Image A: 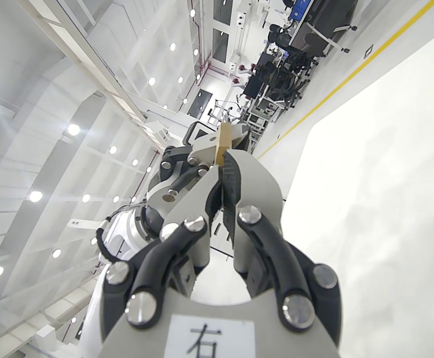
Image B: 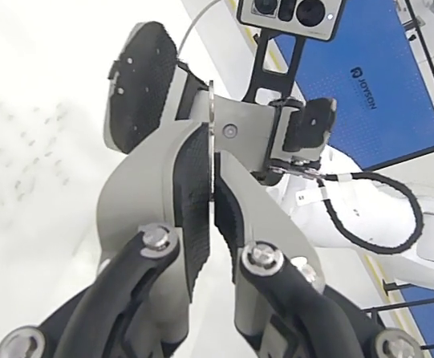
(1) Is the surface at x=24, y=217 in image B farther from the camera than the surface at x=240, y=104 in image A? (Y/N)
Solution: N
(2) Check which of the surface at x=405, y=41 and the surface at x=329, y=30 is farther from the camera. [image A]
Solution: surface at x=329, y=30
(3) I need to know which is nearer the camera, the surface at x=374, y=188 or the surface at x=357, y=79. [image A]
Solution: surface at x=374, y=188
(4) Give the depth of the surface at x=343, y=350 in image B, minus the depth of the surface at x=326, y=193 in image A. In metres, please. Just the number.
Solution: -0.32
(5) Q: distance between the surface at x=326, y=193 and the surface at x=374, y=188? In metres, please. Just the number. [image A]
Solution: 0.11
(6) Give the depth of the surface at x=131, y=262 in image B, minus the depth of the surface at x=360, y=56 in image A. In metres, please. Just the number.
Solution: -2.01
